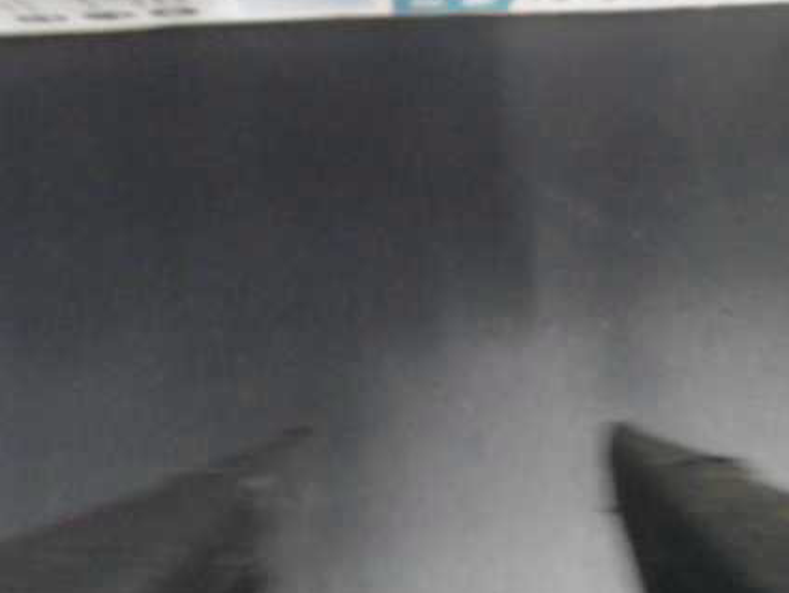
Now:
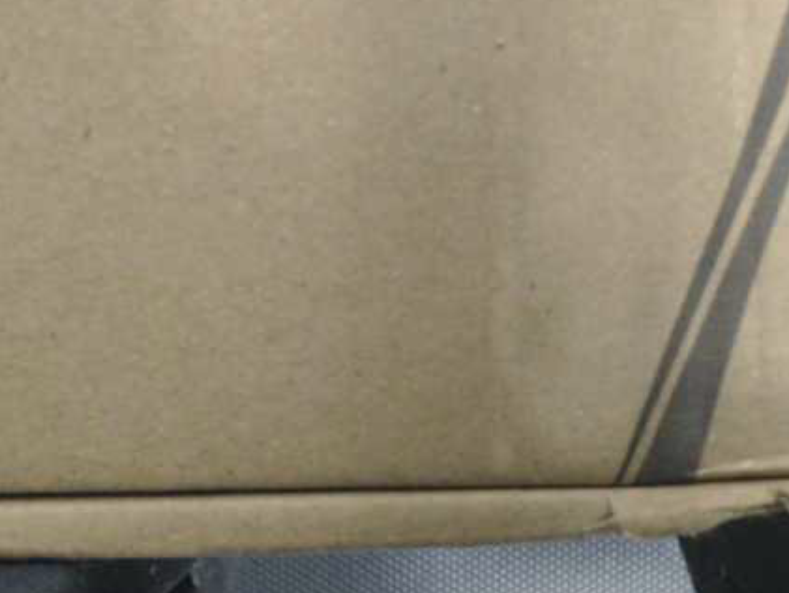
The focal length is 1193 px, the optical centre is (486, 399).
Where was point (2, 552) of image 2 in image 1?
moved
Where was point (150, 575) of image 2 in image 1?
on the gripper
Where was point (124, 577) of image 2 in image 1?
on the gripper
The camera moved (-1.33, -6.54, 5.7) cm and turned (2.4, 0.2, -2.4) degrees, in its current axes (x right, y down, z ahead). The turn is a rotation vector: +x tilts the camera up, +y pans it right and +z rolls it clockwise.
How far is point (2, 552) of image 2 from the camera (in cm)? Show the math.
Same point in image 1: it moved, so can't triangulate
Depth ≈ 11.1 cm
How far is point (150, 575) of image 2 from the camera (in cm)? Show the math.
Same point in image 1: it moves with the camera, so can't triangulate
Depth ≈ 12.7 cm
